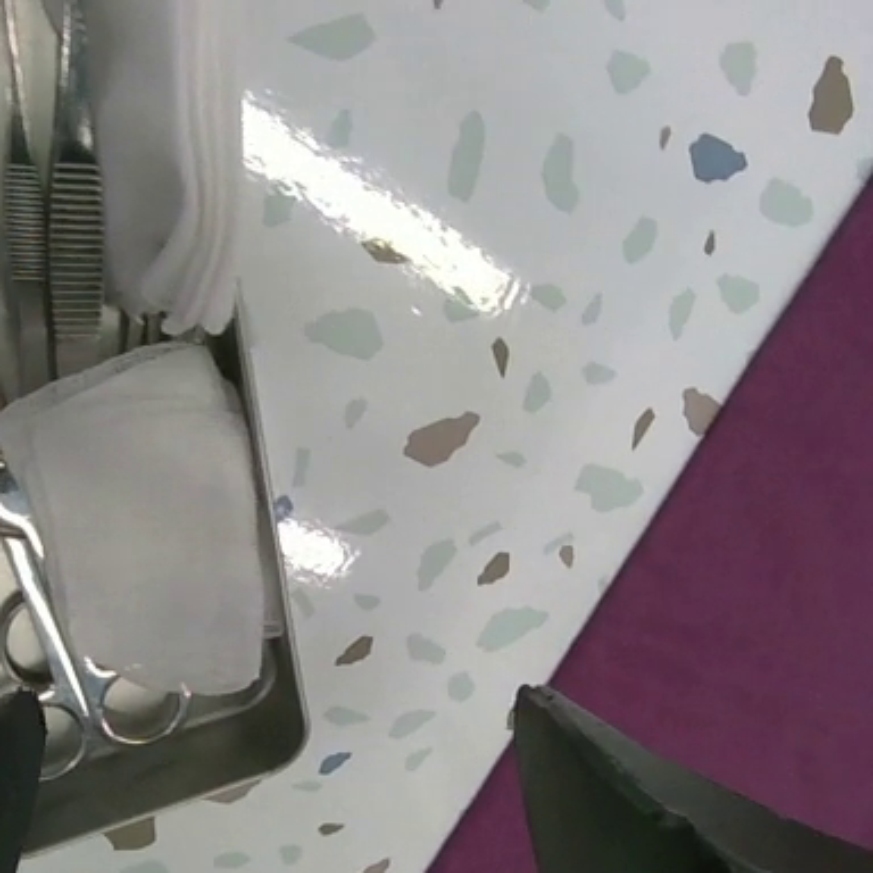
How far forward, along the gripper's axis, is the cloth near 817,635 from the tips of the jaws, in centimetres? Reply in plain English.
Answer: Estimated 11.7 centimetres.
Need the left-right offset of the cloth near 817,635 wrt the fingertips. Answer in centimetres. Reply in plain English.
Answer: Estimate: 19.4 centimetres to the right.
